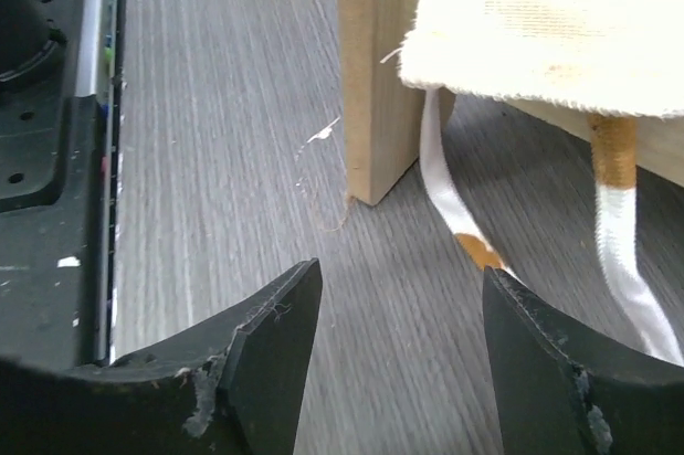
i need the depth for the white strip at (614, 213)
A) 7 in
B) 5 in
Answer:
B
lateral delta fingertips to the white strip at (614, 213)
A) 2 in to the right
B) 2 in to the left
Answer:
A
